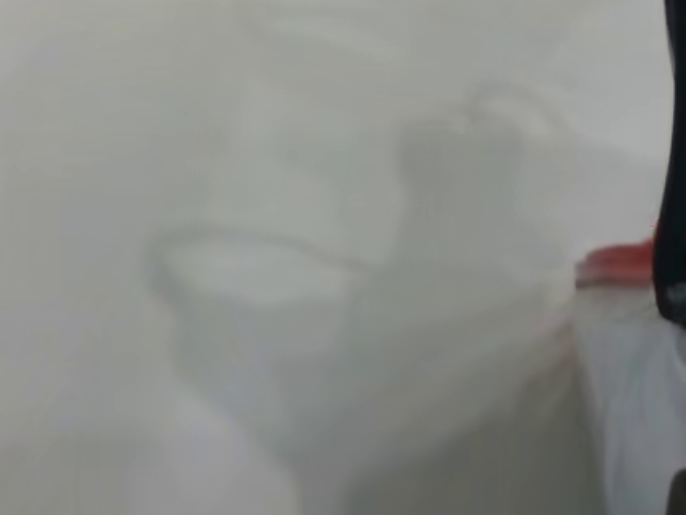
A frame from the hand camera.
the spot at (53, 232) depth from viewpoint: 13.0 in
the spot at (347, 234) z distance from camera: 14.8 in
the spot at (355, 354) distance to camera: 13.1 in
